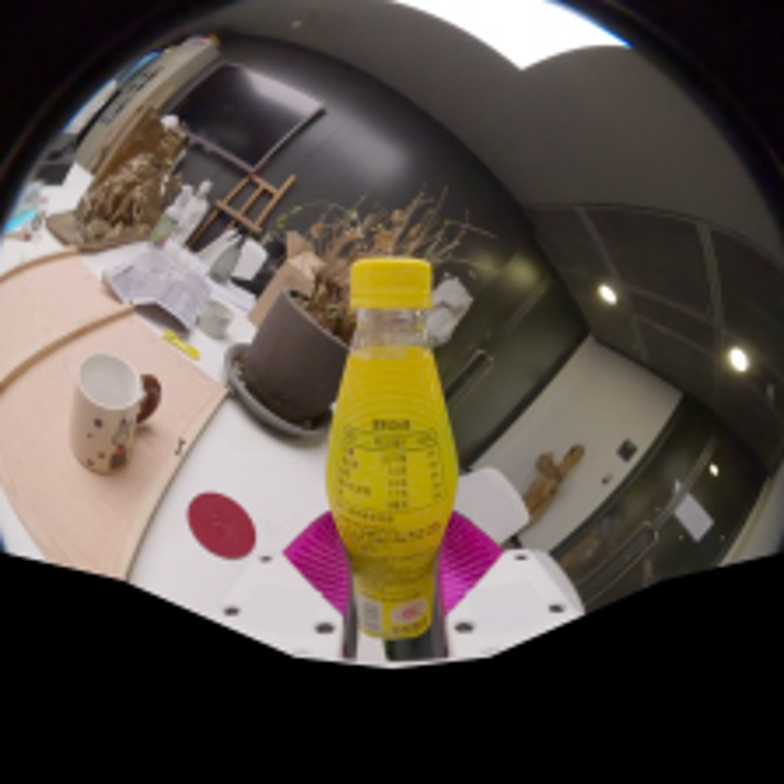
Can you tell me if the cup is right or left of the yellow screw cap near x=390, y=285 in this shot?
left
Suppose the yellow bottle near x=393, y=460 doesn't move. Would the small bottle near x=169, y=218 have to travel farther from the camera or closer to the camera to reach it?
closer
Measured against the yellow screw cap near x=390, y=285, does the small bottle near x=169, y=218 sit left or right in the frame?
left
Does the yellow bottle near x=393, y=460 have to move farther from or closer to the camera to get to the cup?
farther
